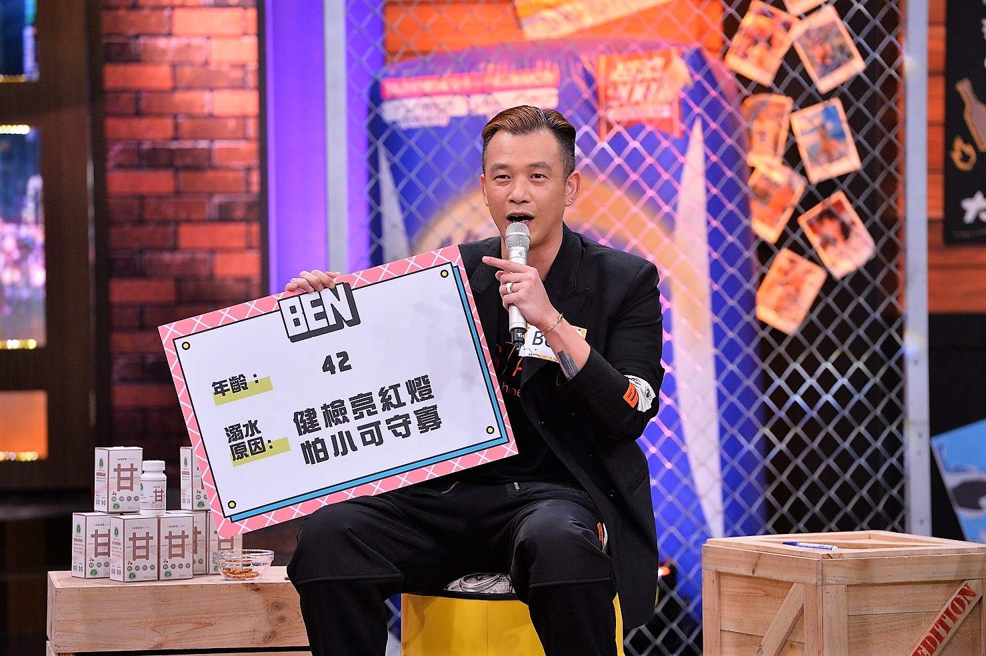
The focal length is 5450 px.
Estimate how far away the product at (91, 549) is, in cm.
1031.6
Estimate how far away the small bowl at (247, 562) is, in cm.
1022.6
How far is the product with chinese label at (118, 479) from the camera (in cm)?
1037.3
